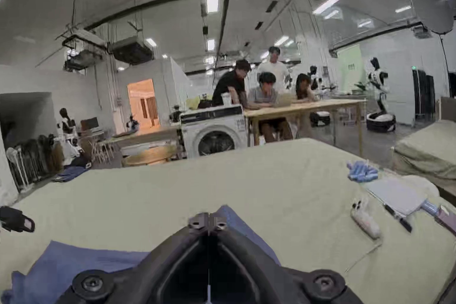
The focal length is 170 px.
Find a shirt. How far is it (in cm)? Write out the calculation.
Pixel: (228, 80)
Edge pixels: (212, 95), (241, 78)
Span in the image = sqrt((241 - 212)^2 + (95 - 78)^2) = 34 px
Physical span ≈ 46.5 cm
Distance = focal length * physical span / span in the image = 170 * 46.5 / 34 = 232.5 cm
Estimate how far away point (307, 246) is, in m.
0.27
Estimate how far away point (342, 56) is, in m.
3.54
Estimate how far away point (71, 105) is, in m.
4.27
